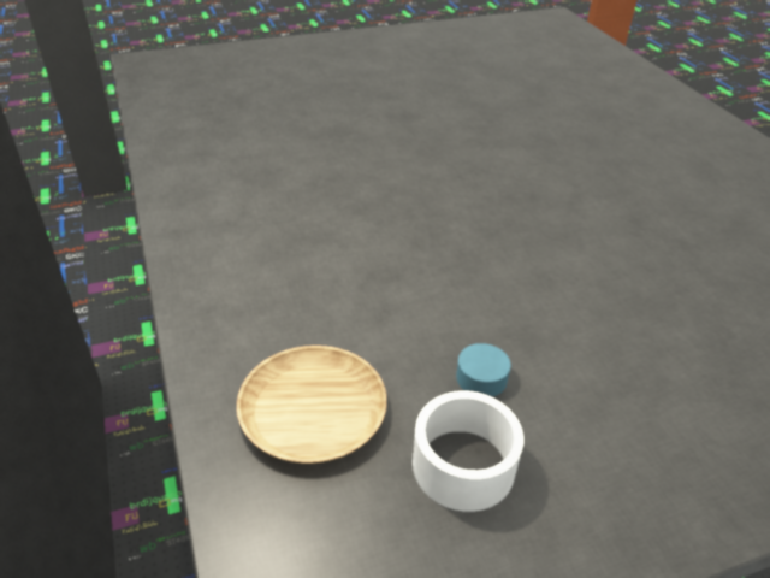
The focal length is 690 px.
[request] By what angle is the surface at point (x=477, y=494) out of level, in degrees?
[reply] Around 90 degrees
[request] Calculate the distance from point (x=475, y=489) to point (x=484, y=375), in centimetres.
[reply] Around 13.4 cm
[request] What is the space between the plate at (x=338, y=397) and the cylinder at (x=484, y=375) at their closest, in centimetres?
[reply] Around 7.7 cm
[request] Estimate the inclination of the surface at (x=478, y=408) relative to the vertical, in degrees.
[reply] Around 0 degrees
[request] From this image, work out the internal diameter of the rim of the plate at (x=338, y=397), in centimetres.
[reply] Around 13.4 cm
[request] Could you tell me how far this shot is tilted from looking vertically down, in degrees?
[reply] Around 49 degrees
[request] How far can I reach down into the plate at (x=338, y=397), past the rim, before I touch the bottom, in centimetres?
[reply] Around 1.4 cm
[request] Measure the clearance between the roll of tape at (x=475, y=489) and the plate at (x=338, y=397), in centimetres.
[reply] Around 3.6 cm
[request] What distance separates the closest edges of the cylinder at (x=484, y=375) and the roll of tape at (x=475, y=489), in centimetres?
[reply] Around 3.7 cm
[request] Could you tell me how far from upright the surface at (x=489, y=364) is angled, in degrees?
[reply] Around 90 degrees
